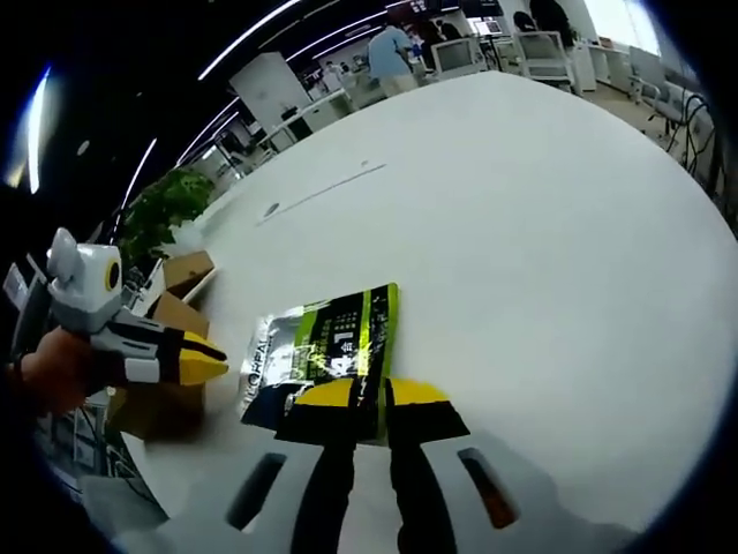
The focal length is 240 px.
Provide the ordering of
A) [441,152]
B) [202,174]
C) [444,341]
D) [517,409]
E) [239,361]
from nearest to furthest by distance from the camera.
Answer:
[517,409]
[444,341]
[239,361]
[441,152]
[202,174]

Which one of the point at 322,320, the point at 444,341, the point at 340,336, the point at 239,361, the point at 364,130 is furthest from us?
the point at 364,130

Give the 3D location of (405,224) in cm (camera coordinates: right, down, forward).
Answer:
(3.5, -4.8, 23.8)

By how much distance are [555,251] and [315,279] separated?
0.224 m

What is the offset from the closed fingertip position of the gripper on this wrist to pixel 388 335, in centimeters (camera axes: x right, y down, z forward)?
(0.1, -1.2, 3.8)

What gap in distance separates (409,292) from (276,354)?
0.134 metres

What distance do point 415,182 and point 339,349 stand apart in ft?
0.689

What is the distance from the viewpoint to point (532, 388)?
0.104 meters

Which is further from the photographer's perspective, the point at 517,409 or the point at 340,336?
the point at 340,336

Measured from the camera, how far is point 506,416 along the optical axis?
0.335ft

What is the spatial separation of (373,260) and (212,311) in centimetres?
28.2

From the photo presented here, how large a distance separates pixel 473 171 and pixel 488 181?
1.18 inches

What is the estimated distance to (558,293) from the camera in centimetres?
12.6

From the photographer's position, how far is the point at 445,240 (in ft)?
0.659

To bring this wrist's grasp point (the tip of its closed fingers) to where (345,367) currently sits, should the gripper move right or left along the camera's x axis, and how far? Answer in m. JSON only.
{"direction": "left", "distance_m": 0.029}

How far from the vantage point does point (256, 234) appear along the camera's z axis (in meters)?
0.415

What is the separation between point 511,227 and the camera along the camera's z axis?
17.6 centimetres

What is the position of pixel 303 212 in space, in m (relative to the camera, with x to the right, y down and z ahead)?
(-0.104, -0.095, 0.365)

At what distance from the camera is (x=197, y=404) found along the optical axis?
0.673 feet

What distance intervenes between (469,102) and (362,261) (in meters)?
0.452

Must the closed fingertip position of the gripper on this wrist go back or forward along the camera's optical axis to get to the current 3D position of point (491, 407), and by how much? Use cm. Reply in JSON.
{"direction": "back", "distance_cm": 1.8}

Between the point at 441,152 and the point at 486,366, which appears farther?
the point at 441,152

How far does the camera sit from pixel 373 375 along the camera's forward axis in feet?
0.490

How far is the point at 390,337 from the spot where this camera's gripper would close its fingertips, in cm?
3.9

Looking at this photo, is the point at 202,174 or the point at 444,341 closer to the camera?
the point at 444,341

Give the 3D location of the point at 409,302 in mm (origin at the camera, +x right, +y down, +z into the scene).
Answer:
(30, 22, 180)

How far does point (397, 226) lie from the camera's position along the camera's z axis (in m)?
0.241
